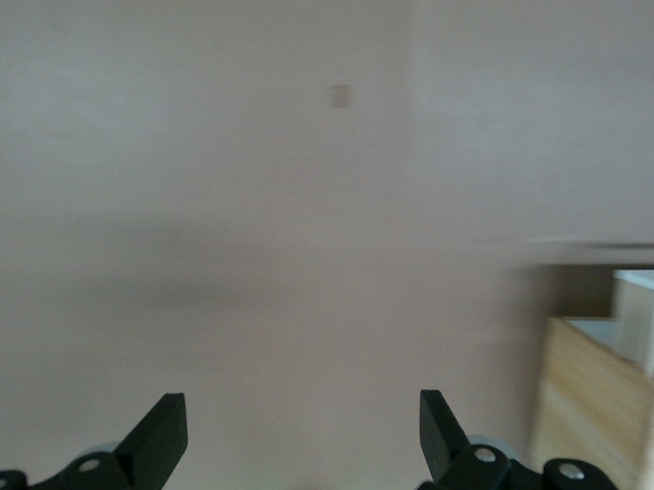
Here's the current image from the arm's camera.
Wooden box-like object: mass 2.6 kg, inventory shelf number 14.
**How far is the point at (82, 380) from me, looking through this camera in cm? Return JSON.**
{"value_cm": 61.9}

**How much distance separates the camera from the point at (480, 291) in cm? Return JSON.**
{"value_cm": 58.7}

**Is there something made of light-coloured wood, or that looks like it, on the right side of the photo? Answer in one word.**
Yes

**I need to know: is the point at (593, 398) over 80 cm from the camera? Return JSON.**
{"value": false}

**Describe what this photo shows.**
A mostly bare, pale grey surface fills the view, looking soft and slightly blurred. Two black gripper fingers reach in from the bottom edge, and part of a light wooden, box-like object shows at the lower right.

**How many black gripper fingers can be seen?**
Two black gripper fingers can be seen.

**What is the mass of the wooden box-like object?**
The wooden box-like object has a mass of 2.6 kg.

